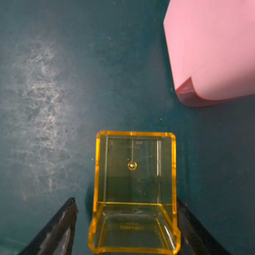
> How far back from the lens is the yellow tray seen at column 135, row 172, in inches? Digits only.
4.2
> Alignment to the yellow tray seen at column 135, row 172, two components please: lateral and vertical. Measure in inches.
0.4 right, then 0.4 up
